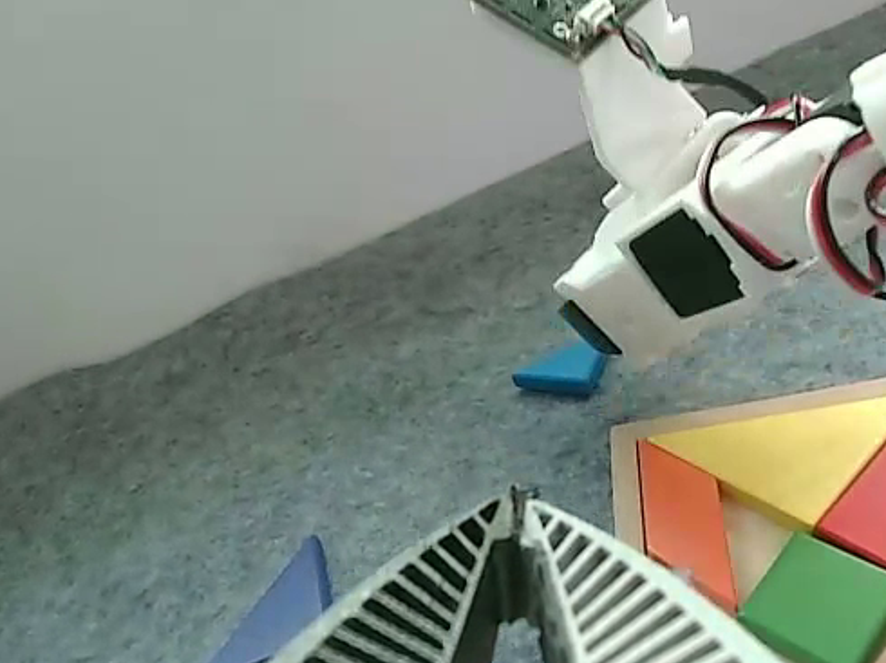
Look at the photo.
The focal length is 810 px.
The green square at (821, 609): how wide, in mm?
Approx. 37mm
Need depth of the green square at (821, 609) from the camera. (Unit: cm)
Approx. 22.9cm
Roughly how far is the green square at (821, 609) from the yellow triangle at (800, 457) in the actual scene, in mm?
Approx. 56mm
